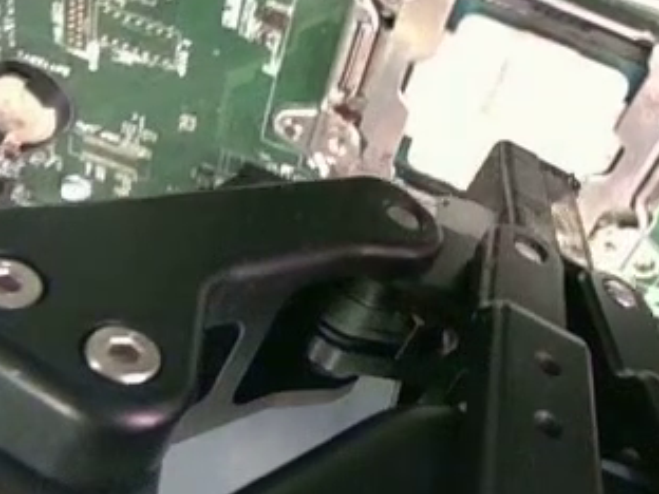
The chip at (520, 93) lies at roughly 177 millimeters from the camera.
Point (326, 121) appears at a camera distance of 198 millimeters.
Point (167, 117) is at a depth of 218 millimeters.
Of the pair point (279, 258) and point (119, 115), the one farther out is point (119, 115).
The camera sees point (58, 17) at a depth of 207 millimeters.
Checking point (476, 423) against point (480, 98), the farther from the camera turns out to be point (480, 98).
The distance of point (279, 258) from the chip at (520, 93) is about 99 millimeters.
